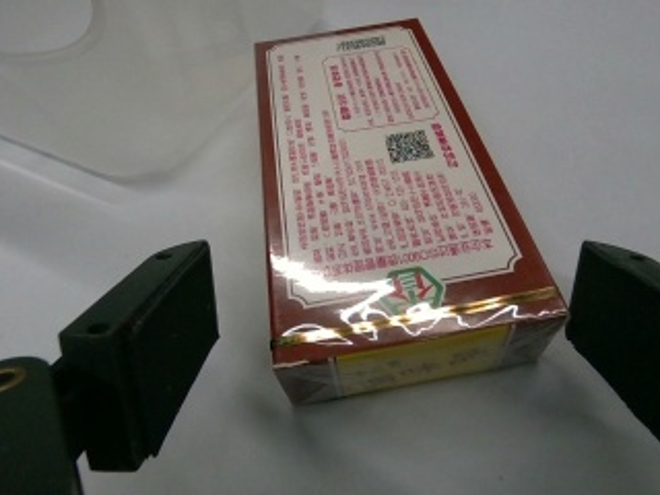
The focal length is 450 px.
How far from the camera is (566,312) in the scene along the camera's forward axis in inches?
3.32

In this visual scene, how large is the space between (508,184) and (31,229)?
15.1cm

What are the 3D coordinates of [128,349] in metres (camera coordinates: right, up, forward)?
(-0.028, -0.014, 0.064)

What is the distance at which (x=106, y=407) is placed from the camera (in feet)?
0.211

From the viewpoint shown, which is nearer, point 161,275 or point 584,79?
point 161,275

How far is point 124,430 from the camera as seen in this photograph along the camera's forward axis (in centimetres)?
6.5

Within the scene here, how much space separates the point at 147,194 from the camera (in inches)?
5.89

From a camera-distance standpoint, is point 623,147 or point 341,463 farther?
point 623,147

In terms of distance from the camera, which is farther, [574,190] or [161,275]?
[574,190]

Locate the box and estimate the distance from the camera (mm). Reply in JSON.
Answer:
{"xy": [384, 196], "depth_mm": 108}

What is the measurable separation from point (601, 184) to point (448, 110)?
2.14 inches

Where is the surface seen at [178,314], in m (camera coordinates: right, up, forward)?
(-0.026, -0.012, 0.078)

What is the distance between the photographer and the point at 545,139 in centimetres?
14.7

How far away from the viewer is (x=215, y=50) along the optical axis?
0.145 metres

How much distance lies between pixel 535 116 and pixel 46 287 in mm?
165

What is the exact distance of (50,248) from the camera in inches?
5.54

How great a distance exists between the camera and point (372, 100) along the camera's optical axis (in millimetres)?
130
